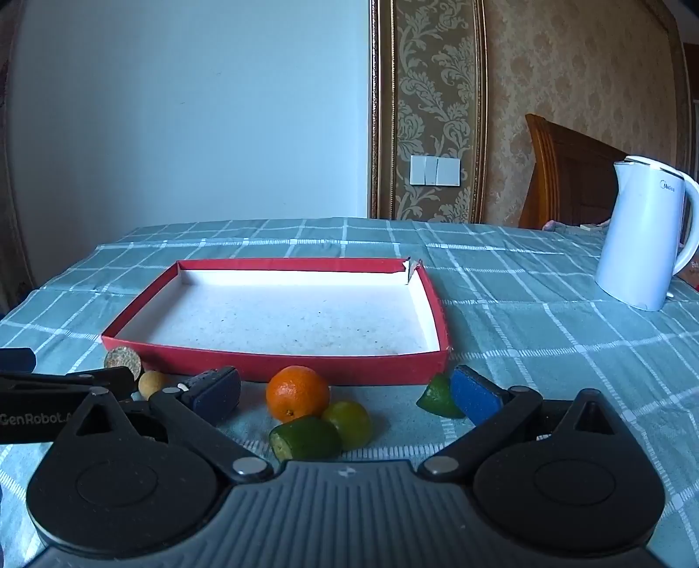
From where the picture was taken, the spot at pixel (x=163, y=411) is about 7 centimetres away.
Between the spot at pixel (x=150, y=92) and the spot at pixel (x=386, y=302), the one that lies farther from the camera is the spot at pixel (x=150, y=92).
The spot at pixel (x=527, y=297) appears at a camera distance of 39 centimetres.
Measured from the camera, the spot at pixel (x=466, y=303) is 38 centimetres away.
